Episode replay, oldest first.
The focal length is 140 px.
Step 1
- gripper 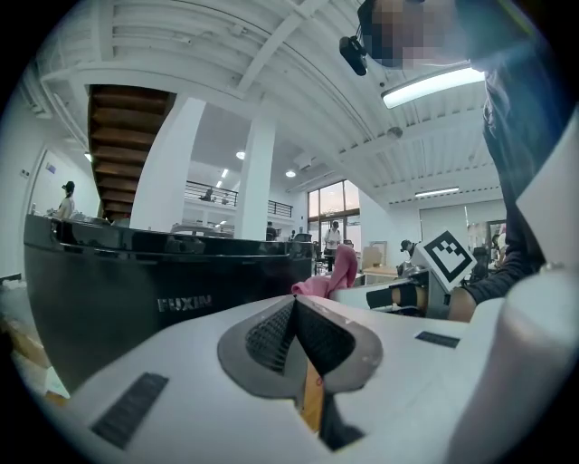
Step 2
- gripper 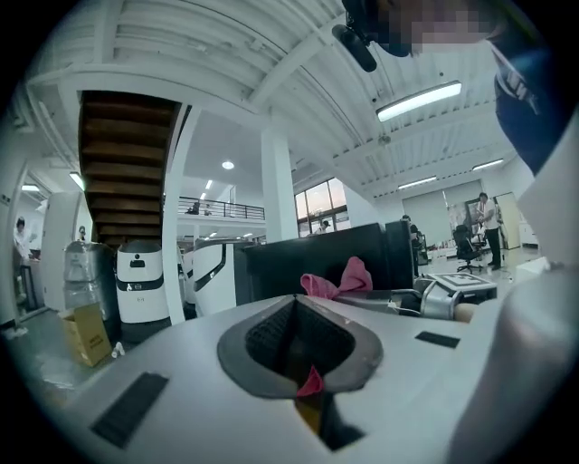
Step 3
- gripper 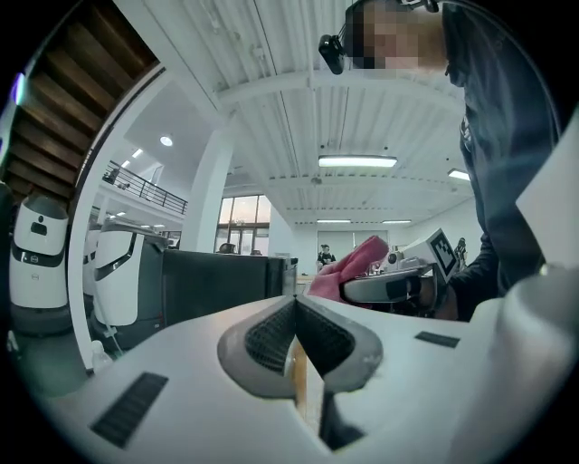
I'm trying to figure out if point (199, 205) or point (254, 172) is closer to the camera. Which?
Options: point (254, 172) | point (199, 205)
point (199, 205)
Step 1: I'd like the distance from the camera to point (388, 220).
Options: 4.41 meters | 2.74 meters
4.41 meters
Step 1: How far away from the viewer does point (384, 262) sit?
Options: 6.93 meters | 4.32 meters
4.32 meters
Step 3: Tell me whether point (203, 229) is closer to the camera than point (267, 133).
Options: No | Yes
Yes
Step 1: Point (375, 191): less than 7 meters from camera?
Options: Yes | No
Yes
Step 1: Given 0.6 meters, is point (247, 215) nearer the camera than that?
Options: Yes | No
No
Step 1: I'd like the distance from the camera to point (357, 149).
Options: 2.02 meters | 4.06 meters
2.02 meters
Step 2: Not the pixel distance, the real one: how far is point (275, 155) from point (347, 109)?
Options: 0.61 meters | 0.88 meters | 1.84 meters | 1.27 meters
1.27 meters
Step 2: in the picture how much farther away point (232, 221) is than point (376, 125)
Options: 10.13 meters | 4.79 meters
4.79 meters
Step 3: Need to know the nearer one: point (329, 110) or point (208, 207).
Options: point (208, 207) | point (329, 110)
point (208, 207)
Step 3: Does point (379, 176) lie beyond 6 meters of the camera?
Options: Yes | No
No
